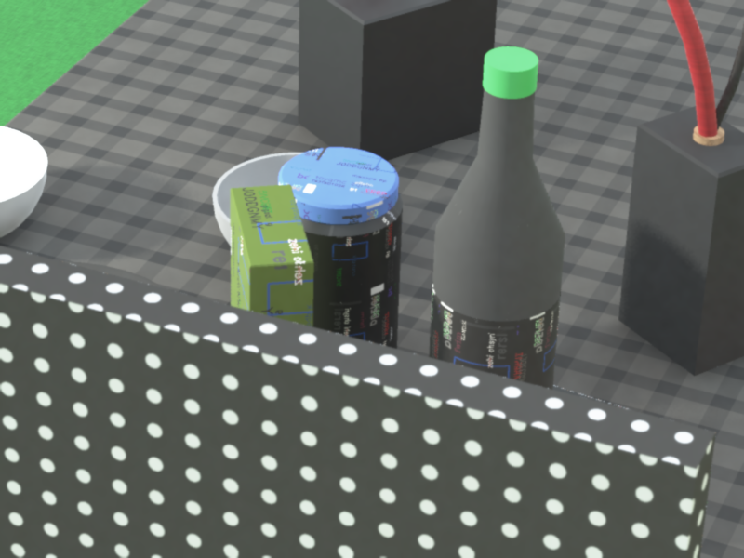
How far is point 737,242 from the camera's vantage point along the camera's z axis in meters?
1.609

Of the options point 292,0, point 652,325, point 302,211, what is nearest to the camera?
point 302,211

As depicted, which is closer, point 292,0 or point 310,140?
point 310,140

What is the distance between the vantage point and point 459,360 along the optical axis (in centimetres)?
145.2

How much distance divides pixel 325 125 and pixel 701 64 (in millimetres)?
418

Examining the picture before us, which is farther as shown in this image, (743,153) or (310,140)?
(310,140)

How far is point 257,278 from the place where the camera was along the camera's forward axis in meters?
1.442

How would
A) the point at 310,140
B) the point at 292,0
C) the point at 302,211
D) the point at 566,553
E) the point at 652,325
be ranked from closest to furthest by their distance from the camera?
the point at 566,553
the point at 302,211
the point at 652,325
the point at 310,140
the point at 292,0

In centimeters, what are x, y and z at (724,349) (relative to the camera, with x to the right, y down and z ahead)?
(23.7, 4.7, 165.4)

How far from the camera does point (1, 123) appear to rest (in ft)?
11.032

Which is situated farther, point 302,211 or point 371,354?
point 302,211

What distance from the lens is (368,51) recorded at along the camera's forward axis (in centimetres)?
181.8

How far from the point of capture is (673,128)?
5.299 feet

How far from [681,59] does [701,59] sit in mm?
491

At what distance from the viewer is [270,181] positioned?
1785 mm

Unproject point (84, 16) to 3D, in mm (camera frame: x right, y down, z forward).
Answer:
(-425, -388, 3641)

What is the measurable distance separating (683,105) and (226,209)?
1.389 feet

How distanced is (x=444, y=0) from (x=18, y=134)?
33.1 centimetres

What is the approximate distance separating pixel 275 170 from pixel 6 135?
20.0 centimetres

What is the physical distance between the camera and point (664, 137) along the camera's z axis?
1.605m

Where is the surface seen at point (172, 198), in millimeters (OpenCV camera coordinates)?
(-148, -60, 1828)

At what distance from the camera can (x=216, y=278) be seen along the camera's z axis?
1.737 m

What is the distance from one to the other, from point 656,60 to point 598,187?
8.58 inches
